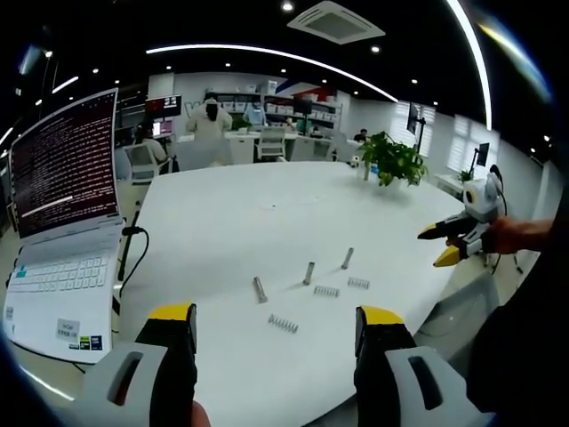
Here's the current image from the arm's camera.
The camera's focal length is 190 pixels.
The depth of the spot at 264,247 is 477 mm.
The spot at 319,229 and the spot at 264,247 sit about 190 mm from each other.
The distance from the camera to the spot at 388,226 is 627 mm.
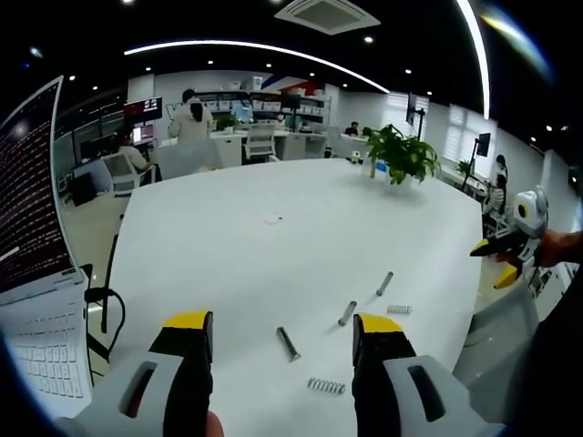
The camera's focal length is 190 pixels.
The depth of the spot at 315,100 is 5591 mm.
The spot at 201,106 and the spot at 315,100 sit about 5210 mm from each other.
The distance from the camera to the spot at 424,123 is 4081 mm.
